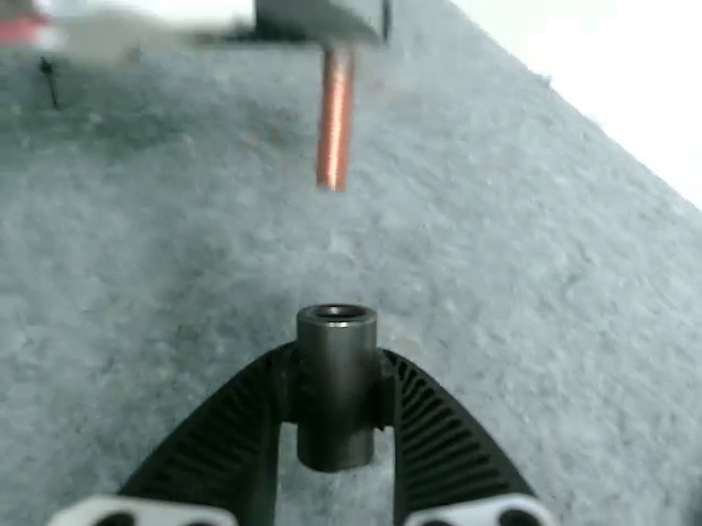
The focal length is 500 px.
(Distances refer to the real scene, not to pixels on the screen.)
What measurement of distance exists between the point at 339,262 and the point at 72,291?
0.112 meters

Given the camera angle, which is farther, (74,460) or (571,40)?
(571,40)

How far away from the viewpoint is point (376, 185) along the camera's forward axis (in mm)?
284

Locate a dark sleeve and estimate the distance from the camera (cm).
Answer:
[337, 395], 11.2 cm

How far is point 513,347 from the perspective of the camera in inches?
9.60

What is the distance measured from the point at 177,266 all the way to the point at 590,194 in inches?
11.33

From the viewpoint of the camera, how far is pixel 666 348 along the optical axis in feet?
0.920

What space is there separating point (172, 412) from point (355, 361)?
3.70 inches

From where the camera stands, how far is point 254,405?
0.103m

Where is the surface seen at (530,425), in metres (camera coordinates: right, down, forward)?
(0.080, 0.072, 0.220)

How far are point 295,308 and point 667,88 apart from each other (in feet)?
1.147

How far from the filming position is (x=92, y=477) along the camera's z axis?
157mm

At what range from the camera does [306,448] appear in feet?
0.380

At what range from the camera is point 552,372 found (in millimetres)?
242

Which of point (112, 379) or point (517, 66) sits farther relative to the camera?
point (517, 66)

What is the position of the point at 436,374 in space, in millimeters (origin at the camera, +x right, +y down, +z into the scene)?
(38, 50, 220)

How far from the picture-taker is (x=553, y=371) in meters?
0.243

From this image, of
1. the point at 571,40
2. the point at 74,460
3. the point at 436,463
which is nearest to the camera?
the point at 436,463
